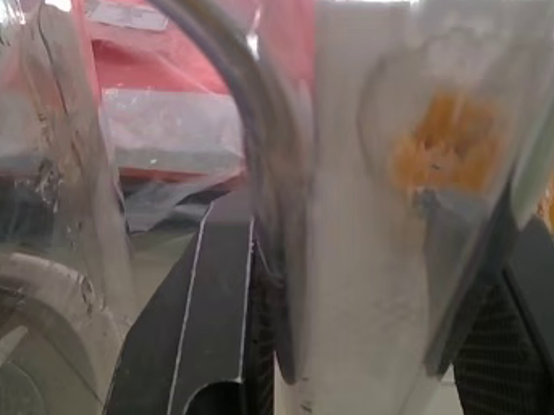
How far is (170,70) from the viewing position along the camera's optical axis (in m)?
0.377

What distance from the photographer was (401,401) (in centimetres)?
8.5

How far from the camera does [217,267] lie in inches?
2.78

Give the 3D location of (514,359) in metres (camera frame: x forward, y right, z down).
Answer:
(0.066, 0.024, 0.015)

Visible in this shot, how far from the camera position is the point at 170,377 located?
6.2 cm

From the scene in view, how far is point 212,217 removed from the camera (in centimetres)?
7.6

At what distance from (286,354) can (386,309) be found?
15 mm

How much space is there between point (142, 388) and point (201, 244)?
1.8cm

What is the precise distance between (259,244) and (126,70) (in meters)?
0.325

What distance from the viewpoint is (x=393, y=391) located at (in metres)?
0.083

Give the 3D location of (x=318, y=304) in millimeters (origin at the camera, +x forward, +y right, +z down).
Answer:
(72, 5, 11)

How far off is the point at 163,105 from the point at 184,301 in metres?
0.304

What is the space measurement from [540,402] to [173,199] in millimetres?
307

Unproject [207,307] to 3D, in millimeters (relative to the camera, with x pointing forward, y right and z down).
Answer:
(67, -7, 10)

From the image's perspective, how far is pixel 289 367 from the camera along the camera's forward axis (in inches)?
3.19

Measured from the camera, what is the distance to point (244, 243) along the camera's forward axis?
0.238ft

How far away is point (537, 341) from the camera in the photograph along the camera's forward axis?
0.064 m
